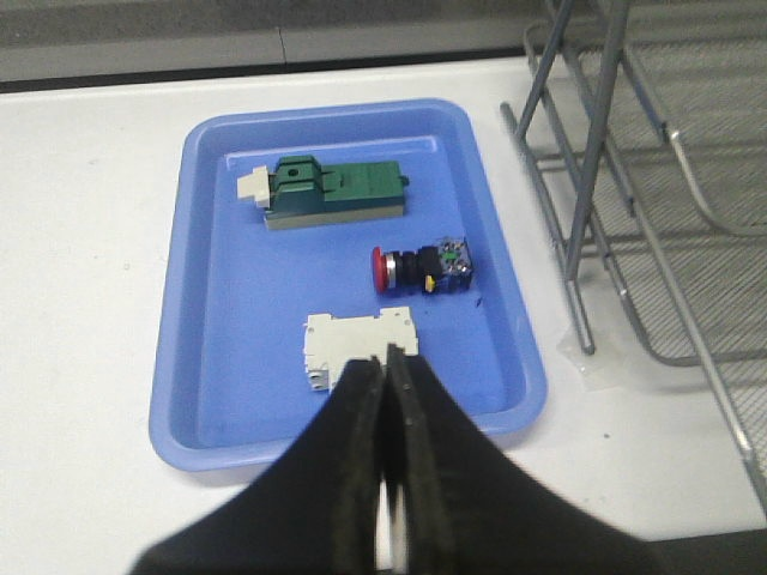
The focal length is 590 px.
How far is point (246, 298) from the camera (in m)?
0.466
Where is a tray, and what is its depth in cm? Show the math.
Location: (233, 398)
Opposite edges: (164, 299), (508, 256)
Size in the image = √((508 − 164)² + (299 − 256)²) = 347 px
Real size ≈ 25.9 cm
Depth = focal length × real size / size in the image = 590 × 25.9 / 347 = 44.0 cm
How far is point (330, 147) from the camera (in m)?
0.563
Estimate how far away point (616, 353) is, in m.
0.433
